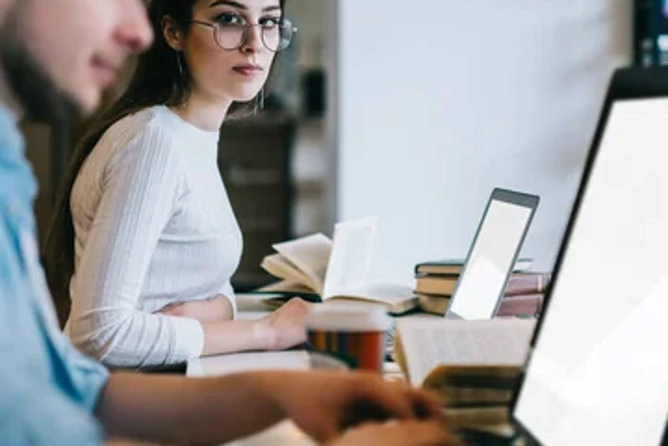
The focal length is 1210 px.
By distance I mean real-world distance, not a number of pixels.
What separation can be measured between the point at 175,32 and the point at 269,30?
0.19m

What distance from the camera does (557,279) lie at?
119 centimetres

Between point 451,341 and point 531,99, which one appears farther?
point 531,99

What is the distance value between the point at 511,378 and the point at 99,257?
0.82 m

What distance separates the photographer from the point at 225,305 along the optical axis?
2158 mm

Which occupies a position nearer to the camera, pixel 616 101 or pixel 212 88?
pixel 616 101

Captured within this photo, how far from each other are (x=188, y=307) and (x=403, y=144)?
9.20ft

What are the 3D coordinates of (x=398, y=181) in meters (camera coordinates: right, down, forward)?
(0.25, -0.17, 4.82)

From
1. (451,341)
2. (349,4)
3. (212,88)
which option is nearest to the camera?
(451,341)

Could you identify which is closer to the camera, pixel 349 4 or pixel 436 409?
pixel 436 409

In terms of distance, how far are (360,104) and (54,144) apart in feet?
16.8

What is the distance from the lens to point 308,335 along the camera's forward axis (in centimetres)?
144

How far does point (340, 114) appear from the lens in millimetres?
4794

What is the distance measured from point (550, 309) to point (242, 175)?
7.15 m

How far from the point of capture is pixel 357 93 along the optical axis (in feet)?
15.7

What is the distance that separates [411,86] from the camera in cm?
480

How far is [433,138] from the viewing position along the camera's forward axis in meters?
4.81

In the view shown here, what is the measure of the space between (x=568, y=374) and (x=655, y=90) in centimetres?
25

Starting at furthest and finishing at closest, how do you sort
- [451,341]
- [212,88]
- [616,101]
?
[212,88], [451,341], [616,101]

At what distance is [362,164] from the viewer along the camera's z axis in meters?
4.81

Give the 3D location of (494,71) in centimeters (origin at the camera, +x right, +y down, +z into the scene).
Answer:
(64, -60, 481)

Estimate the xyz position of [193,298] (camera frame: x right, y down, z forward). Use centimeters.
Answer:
(-25, 13, 218)

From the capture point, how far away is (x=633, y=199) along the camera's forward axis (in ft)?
3.29
